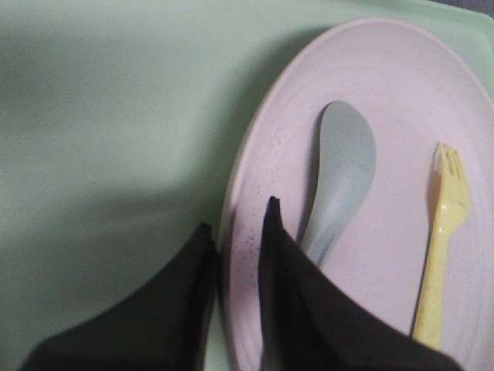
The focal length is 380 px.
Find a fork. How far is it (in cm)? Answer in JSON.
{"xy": [453, 202], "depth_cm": 22.9}
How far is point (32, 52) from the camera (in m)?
0.128
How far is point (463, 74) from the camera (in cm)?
22.3
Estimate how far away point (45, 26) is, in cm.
13.1
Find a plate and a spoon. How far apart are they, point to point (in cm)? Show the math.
Plate: pixel (419, 97), depth ≈ 22.6 cm
Spoon: pixel (347, 143), depth ≈ 18.2 cm
Difference in the image plane ≈ 6.2 cm
Depth difference = 22.6 − 18.2 = 4.4 cm
Distance = √(difference in the image plane² + depth difference²) = √(6.2² + 4.4²) = 7.6 cm
